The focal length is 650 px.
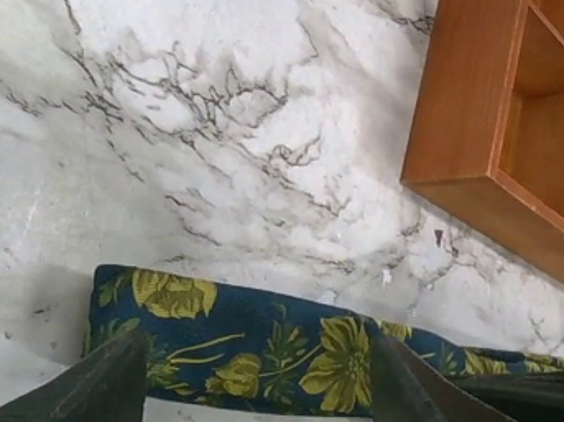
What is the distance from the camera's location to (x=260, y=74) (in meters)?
0.263

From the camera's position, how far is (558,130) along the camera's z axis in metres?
0.362

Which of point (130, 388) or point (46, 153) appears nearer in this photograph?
point (130, 388)

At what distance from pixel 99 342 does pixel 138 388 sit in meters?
0.054

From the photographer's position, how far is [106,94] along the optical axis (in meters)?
0.219

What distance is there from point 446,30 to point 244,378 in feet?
0.702

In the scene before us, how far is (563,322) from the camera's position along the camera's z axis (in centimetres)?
42.8

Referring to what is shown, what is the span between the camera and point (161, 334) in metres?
0.191

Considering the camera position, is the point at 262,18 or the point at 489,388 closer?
the point at 489,388

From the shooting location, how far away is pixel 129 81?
8.84 inches

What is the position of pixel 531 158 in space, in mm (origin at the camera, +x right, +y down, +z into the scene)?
(142, -30, 369)

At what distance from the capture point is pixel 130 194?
22.3cm

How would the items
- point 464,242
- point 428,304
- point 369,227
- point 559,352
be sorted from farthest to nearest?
point 559,352 > point 464,242 > point 428,304 > point 369,227

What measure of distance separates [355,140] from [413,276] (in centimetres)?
7.7

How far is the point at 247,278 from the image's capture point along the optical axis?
255 millimetres

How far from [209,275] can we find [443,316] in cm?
15.1

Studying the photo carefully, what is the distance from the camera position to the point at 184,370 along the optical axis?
7.69 inches

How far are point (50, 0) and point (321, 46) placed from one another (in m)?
0.119

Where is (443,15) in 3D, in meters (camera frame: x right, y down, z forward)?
(0.082, -0.099, 0.337)

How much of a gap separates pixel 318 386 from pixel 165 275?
6.7cm

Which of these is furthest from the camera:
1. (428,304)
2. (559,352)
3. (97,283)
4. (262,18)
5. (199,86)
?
(559,352)

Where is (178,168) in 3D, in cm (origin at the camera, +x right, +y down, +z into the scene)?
(-3.8, -1.5, 23.6)

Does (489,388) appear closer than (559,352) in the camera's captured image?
Yes
